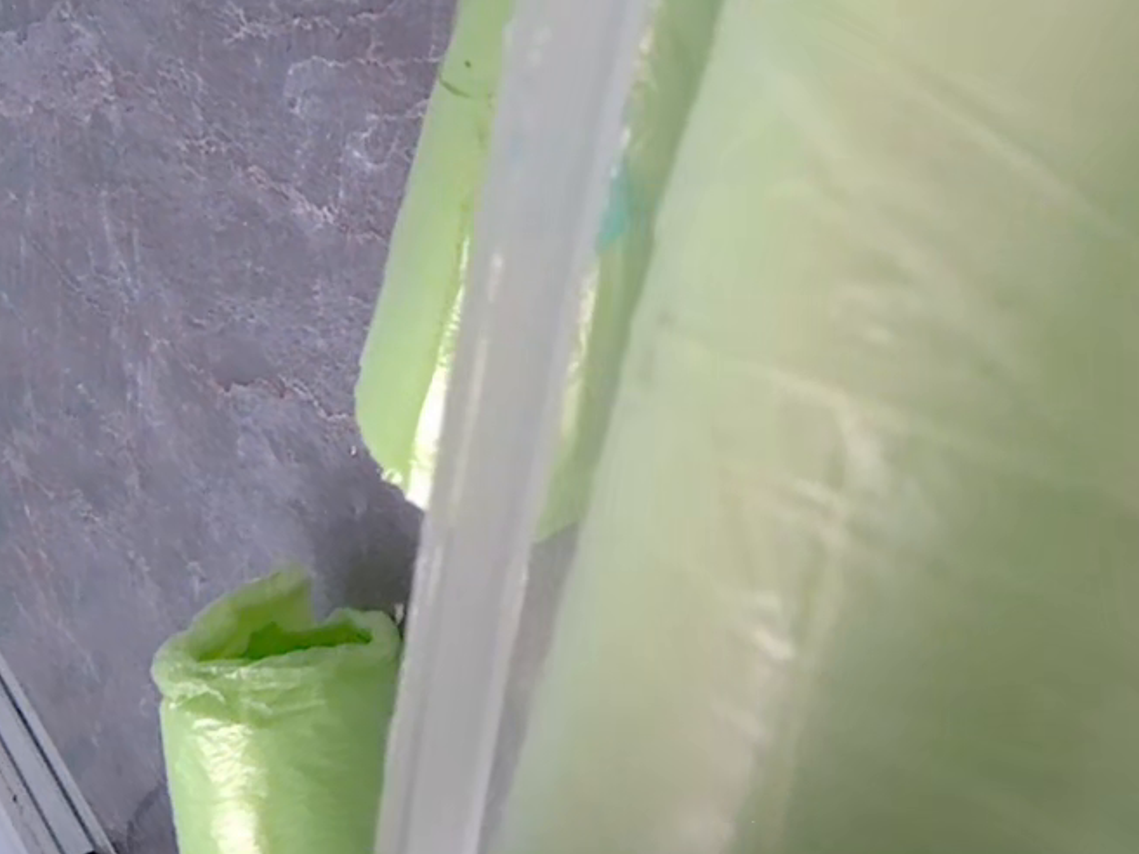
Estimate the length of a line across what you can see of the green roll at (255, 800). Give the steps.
Physical span ≈ 4.3 cm
Edges: (172, 812), (380, 784)
Apparent span = sqrt((380 - 172)^2 + (812 - 784)^2) = 210 px
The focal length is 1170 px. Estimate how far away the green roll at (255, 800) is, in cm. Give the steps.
Distance from the camera = focal length * physical span / apparent span = 1170 * 4.3 / 210 = 24.0 cm
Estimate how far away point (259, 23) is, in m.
0.286
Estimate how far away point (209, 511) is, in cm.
33.8
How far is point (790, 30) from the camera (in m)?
0.065
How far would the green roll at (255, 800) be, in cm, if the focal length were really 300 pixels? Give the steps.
Distance from the camera = focal length * physical span / apparent span = 300 * 4.3 / 210 = 6.1 cm
